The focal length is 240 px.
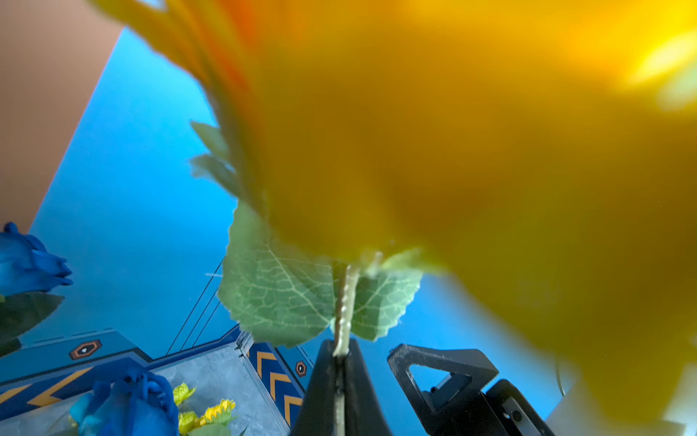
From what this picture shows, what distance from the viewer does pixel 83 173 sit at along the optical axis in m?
0.328

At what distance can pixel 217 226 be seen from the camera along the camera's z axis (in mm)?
538

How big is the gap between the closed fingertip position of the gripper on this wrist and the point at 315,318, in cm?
1.8

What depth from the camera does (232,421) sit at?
638mm

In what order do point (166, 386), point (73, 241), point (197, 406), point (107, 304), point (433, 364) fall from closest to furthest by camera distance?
point (433, 364) → point (166, 386) → point (73, 241) → point (107, 304) → point (197, 406)

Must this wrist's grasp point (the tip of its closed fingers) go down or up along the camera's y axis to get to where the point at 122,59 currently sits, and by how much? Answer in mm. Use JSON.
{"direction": "up", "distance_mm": 226}

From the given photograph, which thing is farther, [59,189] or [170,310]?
[170,310]

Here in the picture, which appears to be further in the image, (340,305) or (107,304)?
(107,304)

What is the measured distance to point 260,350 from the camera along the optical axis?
0.869 meters

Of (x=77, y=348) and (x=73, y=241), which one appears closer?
(x=73, y=241)

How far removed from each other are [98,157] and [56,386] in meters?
0.471

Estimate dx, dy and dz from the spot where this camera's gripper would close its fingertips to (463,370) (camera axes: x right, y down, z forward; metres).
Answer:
(0.083, 0.049, 0.070)

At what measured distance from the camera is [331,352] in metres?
0.083

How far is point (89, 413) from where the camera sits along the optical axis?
166 millimetres

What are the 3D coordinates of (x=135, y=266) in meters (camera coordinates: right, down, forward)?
(-0.383, 0.093, 0.454)

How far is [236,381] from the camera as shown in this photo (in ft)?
2.408

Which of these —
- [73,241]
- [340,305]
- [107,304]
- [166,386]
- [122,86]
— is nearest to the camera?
[340,305]

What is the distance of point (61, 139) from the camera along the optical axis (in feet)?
0.970

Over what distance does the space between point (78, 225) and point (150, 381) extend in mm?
313

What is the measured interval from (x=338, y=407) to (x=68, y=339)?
643 mm

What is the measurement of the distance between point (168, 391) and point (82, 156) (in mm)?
312

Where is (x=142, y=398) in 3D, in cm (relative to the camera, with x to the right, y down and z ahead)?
(-13.9, 12.1, 17.0)

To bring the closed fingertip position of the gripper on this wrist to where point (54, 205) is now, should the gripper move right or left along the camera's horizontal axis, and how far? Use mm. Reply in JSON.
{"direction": "left", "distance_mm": 383}

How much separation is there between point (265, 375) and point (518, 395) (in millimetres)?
874

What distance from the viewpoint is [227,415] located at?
573 mm

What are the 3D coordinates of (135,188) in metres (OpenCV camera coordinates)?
(-0.322, -0.038, 0.383)

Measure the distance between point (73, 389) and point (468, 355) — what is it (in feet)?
2.517
